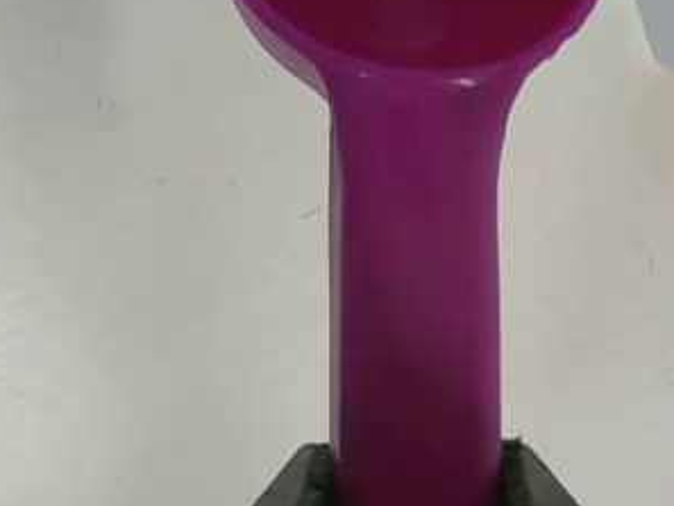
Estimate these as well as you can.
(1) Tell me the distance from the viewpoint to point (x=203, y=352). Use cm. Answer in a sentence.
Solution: Point (x=203, y=352) has a depth from the camera of 35.3 centimeters.
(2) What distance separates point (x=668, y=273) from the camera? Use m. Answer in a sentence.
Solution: Measured from the camera, point (x=668, y=273) is 0.476 meters away.
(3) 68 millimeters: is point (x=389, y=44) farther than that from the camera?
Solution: Yes
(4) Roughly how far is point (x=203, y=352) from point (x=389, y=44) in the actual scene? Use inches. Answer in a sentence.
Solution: The distance from point (x=203, y=352) to point (x=389, y=44) is 9.4 inches.
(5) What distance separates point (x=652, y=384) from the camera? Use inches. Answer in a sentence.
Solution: The range from the camera to point (x=652, y=384) is 20.3 inches.
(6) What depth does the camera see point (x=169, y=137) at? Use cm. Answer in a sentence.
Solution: The camera is separated from point (x=169, y=137) by 30.9 centimeters.
